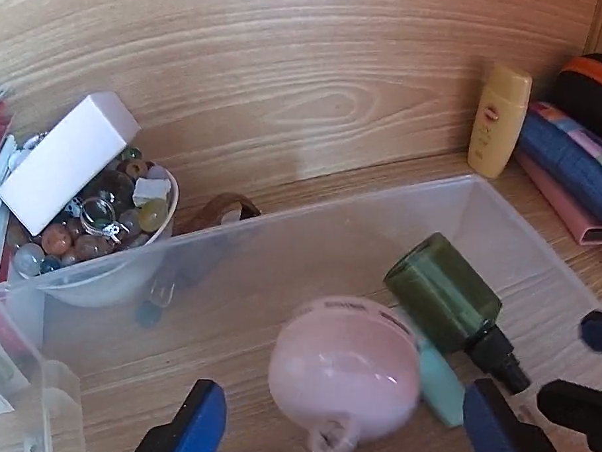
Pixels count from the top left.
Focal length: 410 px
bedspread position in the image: not in the image
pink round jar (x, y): [345, 376]
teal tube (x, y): [441, 386]
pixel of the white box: [67, 164]
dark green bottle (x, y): [444, 293]
